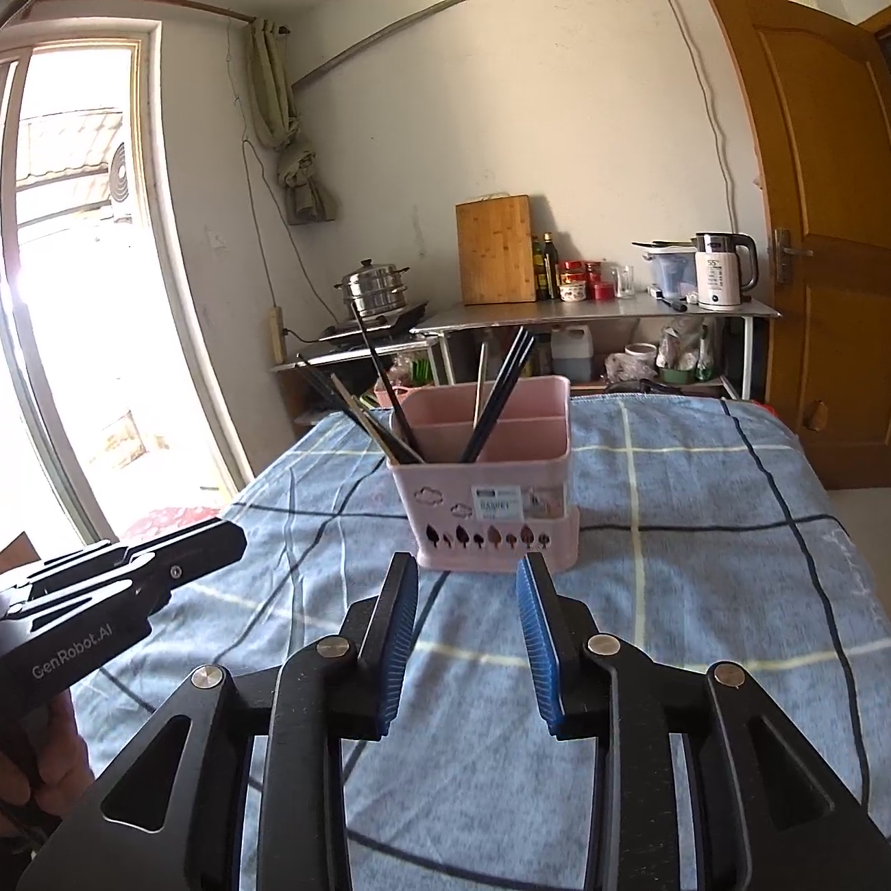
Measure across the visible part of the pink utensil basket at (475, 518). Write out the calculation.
Real size ≈ 13.9 cm
Opposite edges: (397, 485), (569, 473)
Apparent size = sqrt((569 - 397)^2 + (485 - 473)^2) = 172 px
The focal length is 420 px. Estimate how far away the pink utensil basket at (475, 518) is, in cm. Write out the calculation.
Depth = focal length * real size / apparent size = 420 * 13.9 / 172 = 33.9 cm
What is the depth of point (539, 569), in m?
0.110
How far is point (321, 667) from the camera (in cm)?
7.1
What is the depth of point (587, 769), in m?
0.190
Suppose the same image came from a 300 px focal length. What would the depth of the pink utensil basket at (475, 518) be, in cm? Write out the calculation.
Depth = focal length * real size / apparent size = 300 * 13.9 / 172 = 24.2 cm
